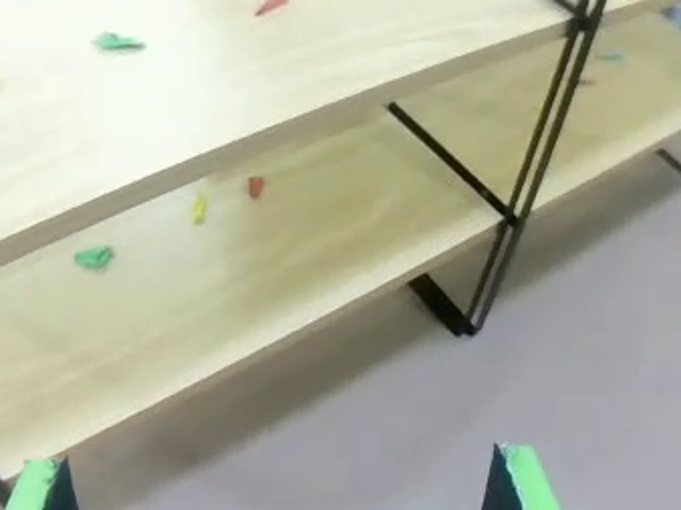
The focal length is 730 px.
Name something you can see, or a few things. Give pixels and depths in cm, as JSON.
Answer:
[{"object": "shelves", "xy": [226, 23], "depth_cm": 36.6}]

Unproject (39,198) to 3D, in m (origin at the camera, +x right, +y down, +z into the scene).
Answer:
(-0.123, -0.024, 0.281)

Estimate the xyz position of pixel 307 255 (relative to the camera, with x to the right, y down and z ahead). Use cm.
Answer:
(-2.3, 0.0, 51.0)

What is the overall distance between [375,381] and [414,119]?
227 mm

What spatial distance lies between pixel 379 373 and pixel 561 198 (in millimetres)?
217

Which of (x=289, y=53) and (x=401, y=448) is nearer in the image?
(x=289, y=53)

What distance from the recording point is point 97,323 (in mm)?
458

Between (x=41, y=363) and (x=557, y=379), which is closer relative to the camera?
(x=41, y=363)

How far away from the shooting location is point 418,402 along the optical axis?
0.622 meters

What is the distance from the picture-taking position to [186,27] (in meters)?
0.362

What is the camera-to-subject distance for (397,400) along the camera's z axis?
0.621 metres

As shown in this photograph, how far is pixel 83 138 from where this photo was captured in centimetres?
30.5

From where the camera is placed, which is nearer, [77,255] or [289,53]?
[289,53]

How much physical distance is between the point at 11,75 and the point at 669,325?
0.644m

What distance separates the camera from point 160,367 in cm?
44.3

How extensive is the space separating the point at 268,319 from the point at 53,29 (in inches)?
8.93

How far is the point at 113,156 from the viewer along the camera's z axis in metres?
0.299

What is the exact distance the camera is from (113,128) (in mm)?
310
